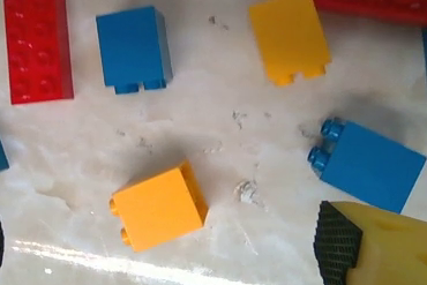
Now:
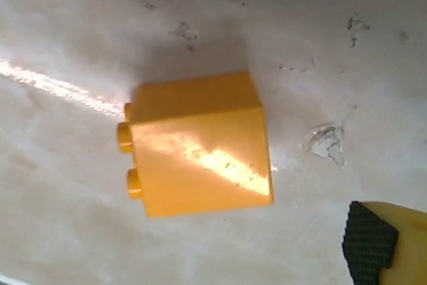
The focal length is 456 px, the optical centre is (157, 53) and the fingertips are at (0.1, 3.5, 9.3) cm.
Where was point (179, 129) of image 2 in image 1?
[139, 191]
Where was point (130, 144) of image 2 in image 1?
[117, 209]
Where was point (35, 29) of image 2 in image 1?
[63, 162]
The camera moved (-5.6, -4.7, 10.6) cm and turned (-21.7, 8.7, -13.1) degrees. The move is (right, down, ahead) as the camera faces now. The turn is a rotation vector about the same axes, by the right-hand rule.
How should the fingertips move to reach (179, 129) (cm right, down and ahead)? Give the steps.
Same point in image 1: (139, 191)
Lens distortion: small
Corrected for the turn = (139, 191) rotated by (21.7, -8.7, 13.1) degrees = (60, 1)
Parallax in y = 1 − 129 = -128 px
Pixels from centre = 1 − 53 = -52 px
Depth = (focal length × move down − pixels from centre × move ahead) / parallax = (456 × (-4.7) − (-52) × 10.6) / (-128) = (-2143.2 − (-551.2)) / (-128) = -1592 / (-128) = 12.4 cm
Right of the camera = (x − centre x) × depth / focal length = (179 − 157) × 12.4 / 456 = 0.6 cm
Down from the camera = (y − centre y) × depth / focal length = (129 − 53) × 12.4 / 456 = 2.1 cm
From the fingertips = (right, down, depth) − fingertips = (0.6, 2.1, 12.4) − (0.1, 3.5, 9.3) = (0.5, -1.4, 3.1) cm
Between the fingers? no
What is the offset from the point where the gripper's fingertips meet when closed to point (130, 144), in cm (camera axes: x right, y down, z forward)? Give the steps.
Same point in image 1: (117, 209)
Lens distortion: small
Corrected for the turn = (117, 209) rotated by (21.7, -8.7, 13.1) degrees = (35, 13)
Parallax in y = 13 − 144 = -131 px
Pixels from centre = 13 − 53 = -40 px
Depth = (focal length × move down − pixels from centre × move ahead) / parallax = (456 × (-4.7) − (-40) × 10.6) / (-131) = (-2143.2 − (-424)) / (-131) = -1719.2 / (-131) = 13.1 cm
Right of the camera = (x − centre x) × depth / focal length = (130 − 157) × 13.1 / 456 = -0.8 cm
Down from the camera = (y − centre y) × depth / focal length = (144 − 53) × 13.1 / 456 = 2.6 cm
From the fingertips = (right, down, depth) − fingertips = (-0.8, 2.6, 13.1) − (0.1, 3.5, 9.3) = (-0.9, -0.9, 3.8) cm
Between the fingers? no
